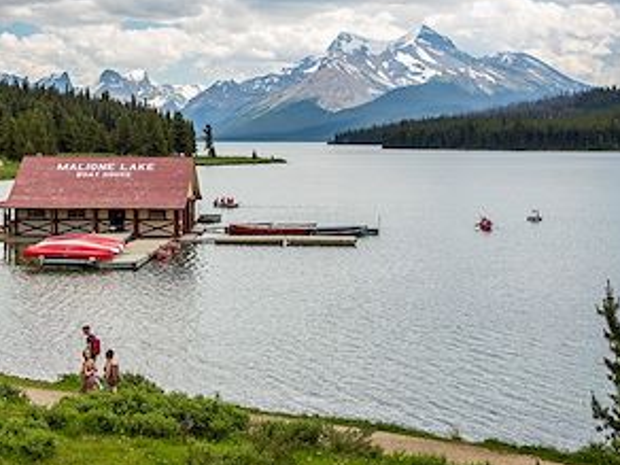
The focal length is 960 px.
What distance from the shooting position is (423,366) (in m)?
36.0

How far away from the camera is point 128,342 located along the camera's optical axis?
125 feet

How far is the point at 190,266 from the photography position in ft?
198

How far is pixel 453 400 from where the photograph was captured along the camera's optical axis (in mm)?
31493

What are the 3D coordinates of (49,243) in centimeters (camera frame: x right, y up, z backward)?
(-1674, -75, -6062)

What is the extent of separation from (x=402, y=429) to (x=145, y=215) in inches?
1926

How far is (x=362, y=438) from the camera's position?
21.7m

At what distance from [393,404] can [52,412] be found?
12534 millimetres

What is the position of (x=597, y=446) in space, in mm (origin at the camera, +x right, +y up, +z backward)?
(2979, -2238, -10890)

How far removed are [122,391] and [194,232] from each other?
5244 cm

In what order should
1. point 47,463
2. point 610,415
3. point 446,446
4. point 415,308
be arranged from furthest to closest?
point 415,308
point 446,446
point 47,463
point 610,415

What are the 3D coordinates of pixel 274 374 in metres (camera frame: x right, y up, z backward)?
(-1.27, -4.90, -33.89)

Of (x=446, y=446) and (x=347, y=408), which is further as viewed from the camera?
(x=347, y=408)

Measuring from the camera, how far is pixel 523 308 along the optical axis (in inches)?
1897

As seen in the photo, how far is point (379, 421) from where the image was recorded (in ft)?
92.2

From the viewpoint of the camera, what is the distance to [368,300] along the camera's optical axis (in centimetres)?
4969

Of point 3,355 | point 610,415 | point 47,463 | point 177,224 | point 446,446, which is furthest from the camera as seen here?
point 177,224

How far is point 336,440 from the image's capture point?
20927 millimetres

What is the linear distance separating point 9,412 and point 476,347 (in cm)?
2274

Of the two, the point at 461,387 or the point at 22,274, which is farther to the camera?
the point at 22,274

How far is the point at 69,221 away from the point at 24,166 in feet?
18.6

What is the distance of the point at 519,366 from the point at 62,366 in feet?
54.2

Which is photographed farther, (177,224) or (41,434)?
(177,224)
